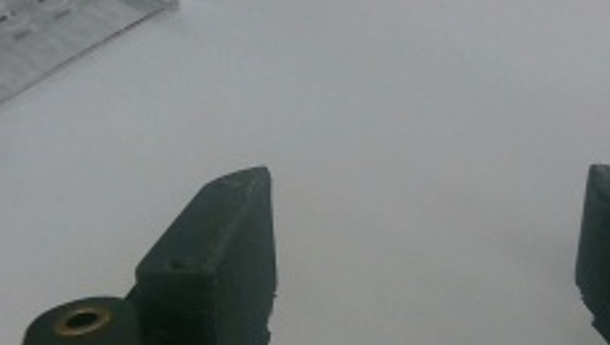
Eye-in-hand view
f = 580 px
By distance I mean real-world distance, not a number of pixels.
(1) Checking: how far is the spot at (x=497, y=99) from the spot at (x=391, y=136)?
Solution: about 0.059 metres
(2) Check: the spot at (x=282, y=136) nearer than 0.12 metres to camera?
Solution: no
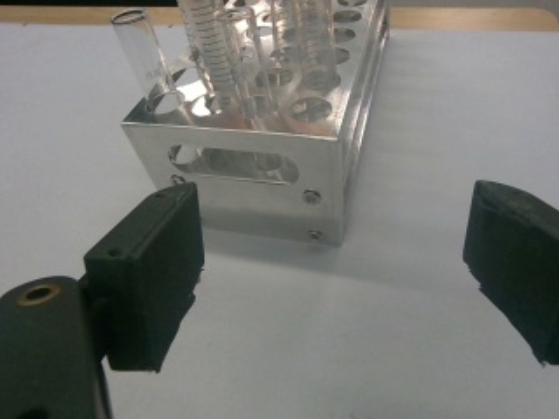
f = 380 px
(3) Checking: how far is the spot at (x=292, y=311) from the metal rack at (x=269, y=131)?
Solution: about 0.086 metres
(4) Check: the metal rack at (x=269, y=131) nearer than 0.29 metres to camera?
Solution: yes
